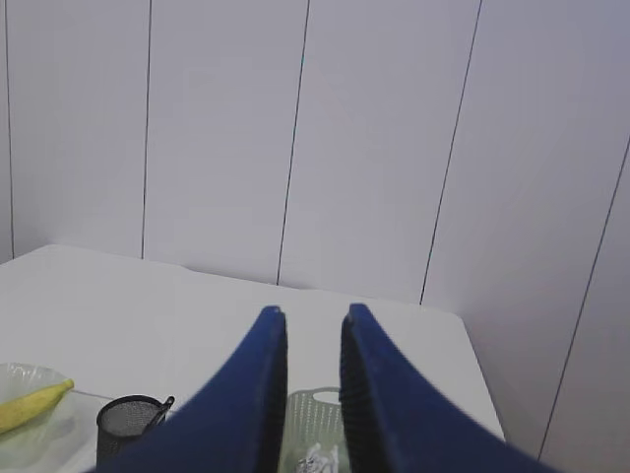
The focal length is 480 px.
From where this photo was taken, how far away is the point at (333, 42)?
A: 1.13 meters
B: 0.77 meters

A: 1.13 meters

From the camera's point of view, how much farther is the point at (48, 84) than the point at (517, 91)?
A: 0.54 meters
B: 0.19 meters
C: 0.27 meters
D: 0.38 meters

B: 0.19 meters

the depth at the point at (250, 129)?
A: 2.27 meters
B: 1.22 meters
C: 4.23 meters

B: 1.22 meters

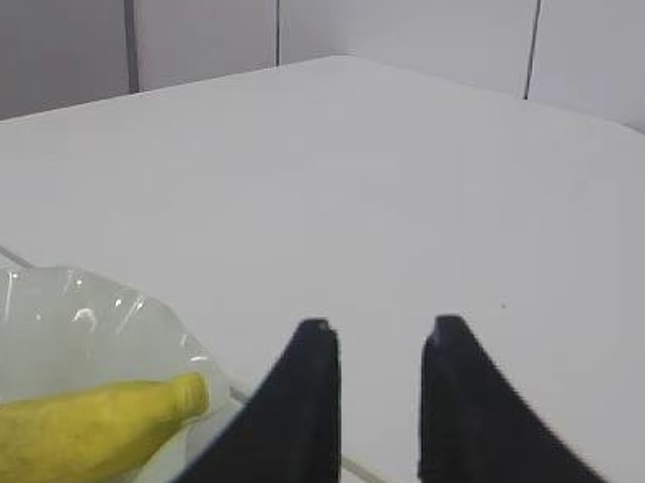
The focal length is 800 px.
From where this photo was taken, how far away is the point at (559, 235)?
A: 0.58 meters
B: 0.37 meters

A: 0.58 meters

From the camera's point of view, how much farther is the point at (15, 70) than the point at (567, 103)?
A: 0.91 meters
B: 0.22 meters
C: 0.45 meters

C: 0.45 meters

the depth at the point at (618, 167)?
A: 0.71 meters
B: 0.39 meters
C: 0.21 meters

A: 0.71 meters

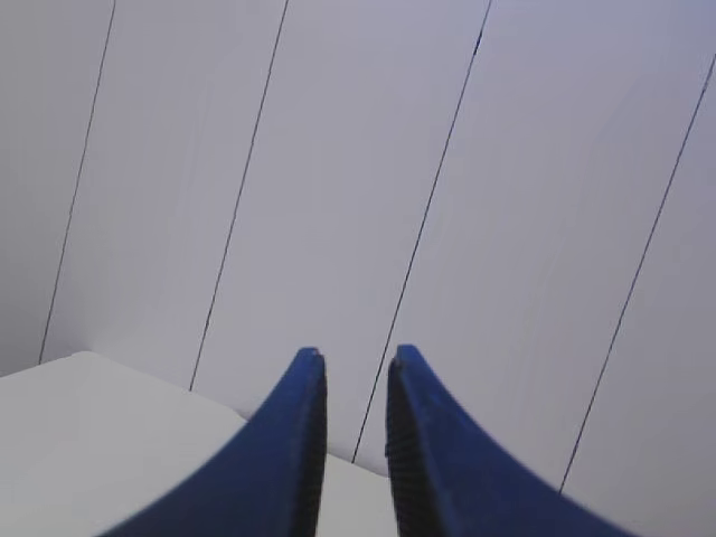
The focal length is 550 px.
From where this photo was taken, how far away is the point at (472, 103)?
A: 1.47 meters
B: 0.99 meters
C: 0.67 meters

B: 0.99 meters

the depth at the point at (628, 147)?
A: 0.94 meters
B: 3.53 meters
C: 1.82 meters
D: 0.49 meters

A: 0.94 meters

